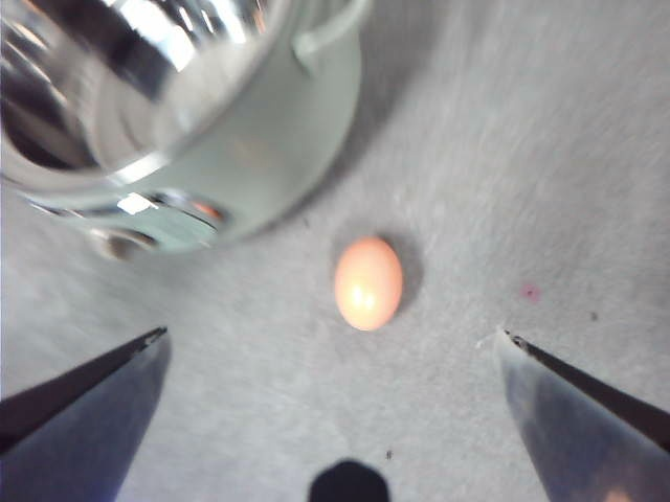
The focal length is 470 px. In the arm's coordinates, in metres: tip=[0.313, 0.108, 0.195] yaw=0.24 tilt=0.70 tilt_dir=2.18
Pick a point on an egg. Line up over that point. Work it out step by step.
Egg: at (369, 274)
Where the gripper would land: (422, 365)
Error right in the image ≈ -0.026 m
Error up in the image ≈ 0.053 m
Image right, in the arm's axes = (cos(yaw), sin(yaw)) = (cos(0.24), sin(0.24)) = (0.971, 0.238)
Image up, in the arm's axes = (-sin(yaw), cos(yaw)) = (-0.238, 0.971)
Move = error right × image right + error up × image up = -0.026 × (0.971, 0.238) + 0.053 × (-0.238, 0.971) = (-0.038, 0.045) m
Target = tip + move = (0.313, 0.108) + (-0.038, 0.045) = (0.275, 0.153) m
Distance to move = √((-0.038)² + 0.045²) = 0.059 m
Lined up to begin with (within 0.02 m)? 0.059 ≥ 0.02, so no
